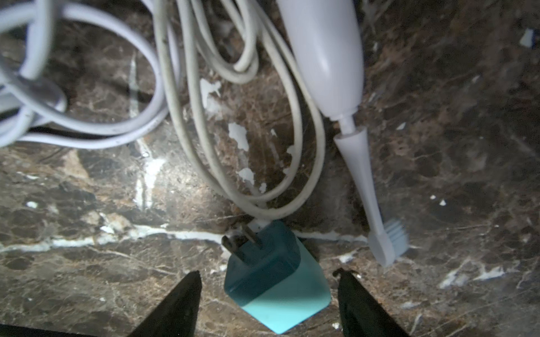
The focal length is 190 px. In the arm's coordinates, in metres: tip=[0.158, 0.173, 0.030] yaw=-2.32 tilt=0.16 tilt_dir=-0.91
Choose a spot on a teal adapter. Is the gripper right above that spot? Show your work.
Teal adapter: pixel (274, 280)
Where the gripper would land: (268, 281)
Offset right in the image: about 0.003 m
Offset up in the image: about 0.004 m
Image right, in the arm's axes = (cos(yaw), sin(yaw)) = (cos(-2.32), sin(-2.32)) = (-0.681, -0.732)
Image up, in the arm's axes = (-sin(yaw), cos(yaw)) = (0.732, -0.681)
Move = offset right * image right + offset up * image up = 0.003 * (-0.681, -0.732) + 0.004 * (0.732, -0.681) = (0.001, -0.005) m
Goal = tip + move = (0.158, 0.173) + (0.001, -0.005) = (0.159, 0.168) m
Length of the move = sqrt(0.001^2 + (-0.005)^2) = 0.005 m
Lined up (within 0.02 m)? 0.005 < 0.02, so yes
